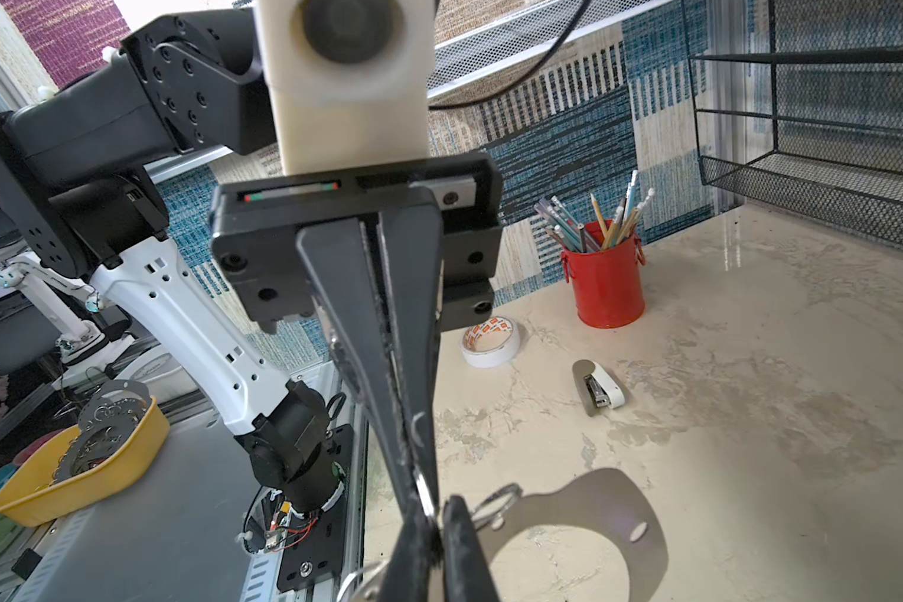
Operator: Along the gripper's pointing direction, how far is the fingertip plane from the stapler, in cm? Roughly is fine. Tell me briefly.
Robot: Something like 30 centimeters.
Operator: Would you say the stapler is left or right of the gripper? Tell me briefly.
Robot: Confirmed: right.
